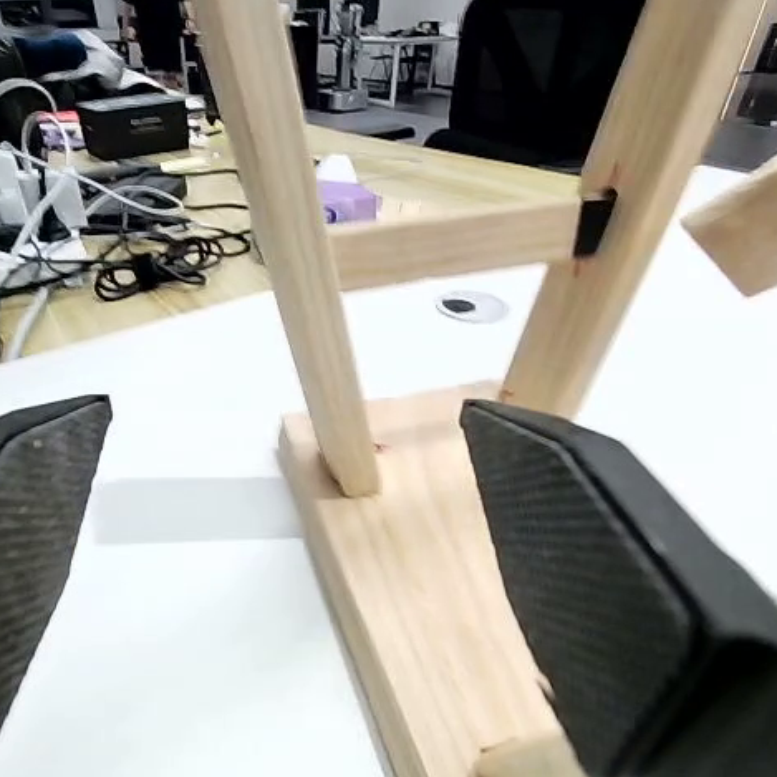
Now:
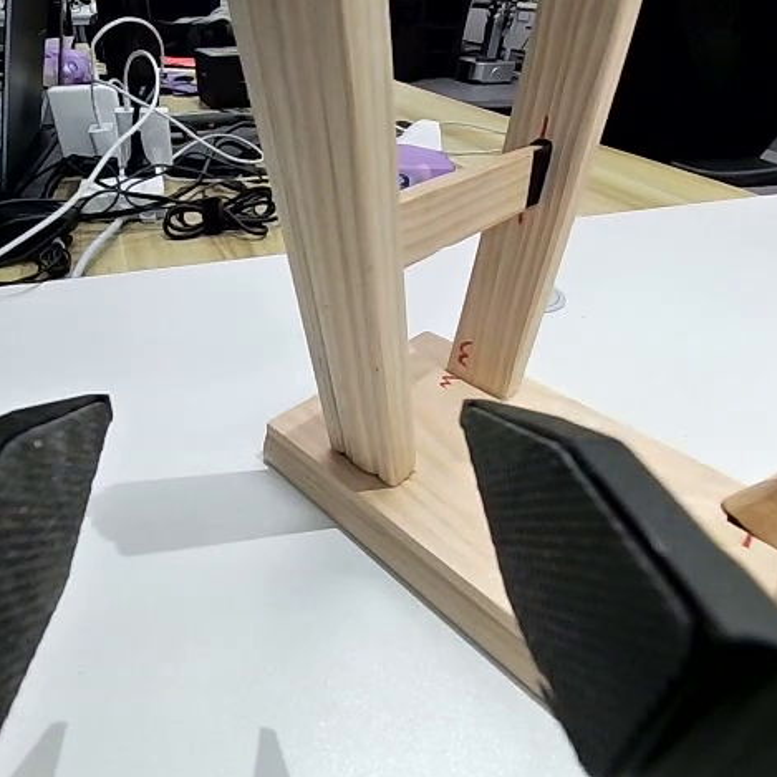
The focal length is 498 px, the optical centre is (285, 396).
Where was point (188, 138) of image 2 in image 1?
[99, 194]
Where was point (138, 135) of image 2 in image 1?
[45, 198]
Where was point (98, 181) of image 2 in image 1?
[18, 252]
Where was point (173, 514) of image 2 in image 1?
[216, 613]
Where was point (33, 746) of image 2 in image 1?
out of view
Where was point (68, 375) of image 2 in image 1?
hidden
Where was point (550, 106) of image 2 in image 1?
moved
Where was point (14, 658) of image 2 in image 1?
on the gripper
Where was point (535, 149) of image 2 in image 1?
moved
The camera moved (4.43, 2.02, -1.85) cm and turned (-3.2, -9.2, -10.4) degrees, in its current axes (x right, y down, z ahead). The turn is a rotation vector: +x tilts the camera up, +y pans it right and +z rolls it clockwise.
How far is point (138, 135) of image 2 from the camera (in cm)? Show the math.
Same point in image 1: (45, 198)
Lens distortion: small
Without the rotation = (45, 198) rotated by (3.2, 9.2, 10.4) degrees = (172, 145)
Parallax in x = 172 - 138 = 34 px
Pixels from centre = 172 - 285 = -113 px
Depth = (focal length × move right - pixels from centre × move ahead) / parallax = (498 × 4.43 - (-113) × (-1.85)) / 34 = (2206.14 - 209.05) / 34 = 1997.09 / 34 = 58.7 cm
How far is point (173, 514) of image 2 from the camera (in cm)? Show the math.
Same point in image 1: (216, 613)
Lens distortion: small
Without the rotation = (216, 613) rotated by (3.2, 9.2, 10.4) degrees = (262, 570)
Parallax in x = 262 - 173 = 89 px
Pixels from centre = 262 - 285 = -23 px
Depth = (focal length × move right - pixels from centre × move ahead) / parallax = (498 × 4.43 - (-23) × (-1.85)) / 89 = (2206.14 - 42.55) / 89 = 2163.59 / 89 = 24.3 cm
